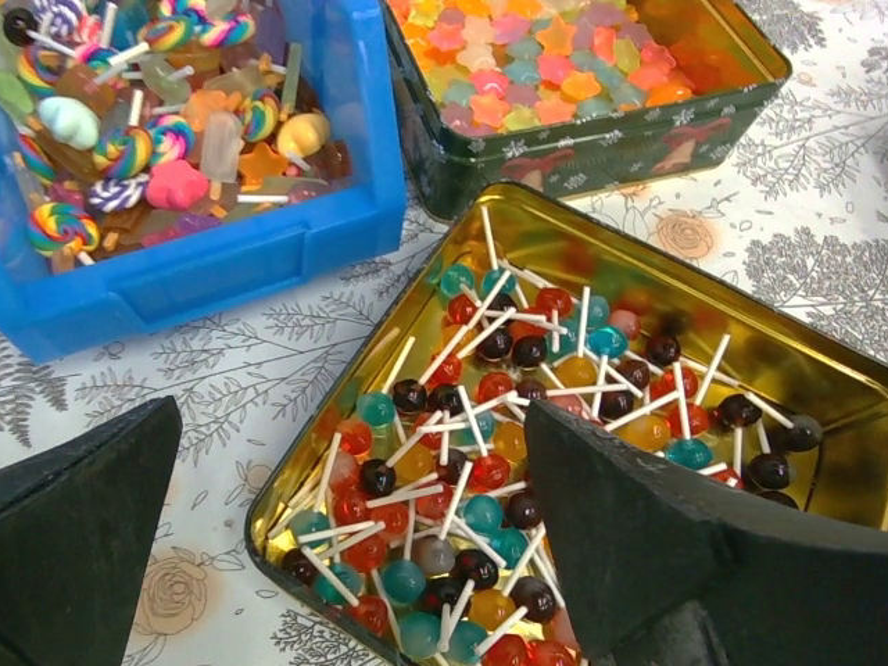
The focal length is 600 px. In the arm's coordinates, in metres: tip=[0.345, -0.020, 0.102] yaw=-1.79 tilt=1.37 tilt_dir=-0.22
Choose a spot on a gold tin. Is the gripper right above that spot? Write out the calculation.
Gold tin: at (860, 475)
Spot straight below the gripper: (345, 489)
Error right in the image ≈ 0.182 m
Error up in the image ≈ 0.003 m
Image right, in the arm's axes = (cos(yaw), sin(yaw)) = (cos(-1.79), sin(-1.79)) = (-0.217, -0.976)
Image up, in the arm's axes = (-sin(yaw), cos(yaw)) = (0.976, -0.217)
Move = error right × image right + error up × image up = 0.182 × (-0.217, -0.976) + 0.003 × (0.976, -0.217) = (-0.037, -0.178) m
Target = tip + move = (0.345, -0.020) + (-0.037, -0.178) = (0.308, -0.198) m
Distance to move = √((-0.037)² + (-0.178)²) = 0.182 m
Lined up (within 0.02 m)? 0.182 ≥ 0.02, so no
